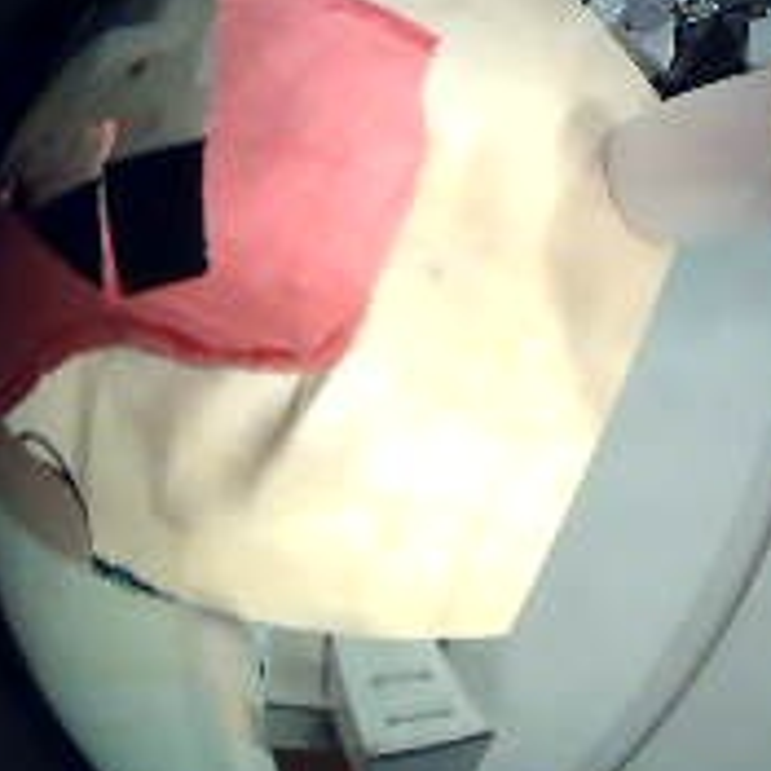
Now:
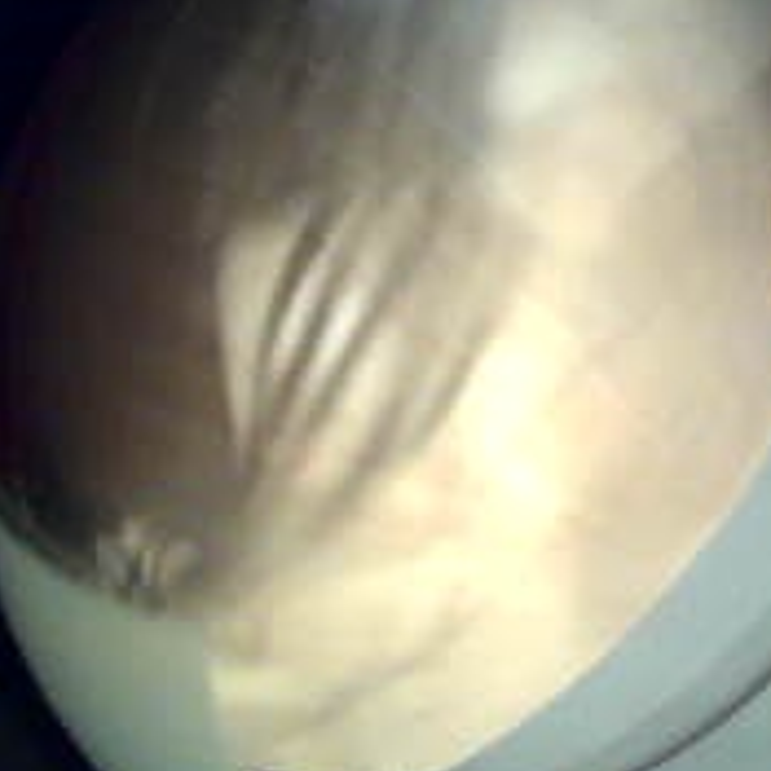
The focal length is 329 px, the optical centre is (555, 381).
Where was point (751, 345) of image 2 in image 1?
[606, 243]
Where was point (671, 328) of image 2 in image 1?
[571, 232]
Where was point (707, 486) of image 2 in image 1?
[611, 304]
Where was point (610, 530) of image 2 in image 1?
[570, 301]
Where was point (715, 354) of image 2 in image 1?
[590, 243]
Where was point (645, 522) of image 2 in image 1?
[584, 306]
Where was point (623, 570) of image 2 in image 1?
[583, 334]
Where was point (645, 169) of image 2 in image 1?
[555, 195]
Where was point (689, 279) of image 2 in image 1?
[573, 219]
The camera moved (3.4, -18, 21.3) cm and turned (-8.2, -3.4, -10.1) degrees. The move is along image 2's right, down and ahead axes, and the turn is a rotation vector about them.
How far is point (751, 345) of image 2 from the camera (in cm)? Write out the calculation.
Same point in image 1: (606, 243)
Lens distortion: too large to triangulate
Depth by eye ≈ 11.6 cm
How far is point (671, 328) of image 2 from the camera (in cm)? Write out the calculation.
Same point in image 1: (571, 232)
Lens distortion: too large to triangulate
Depth by eye ≈ 8.6 cm
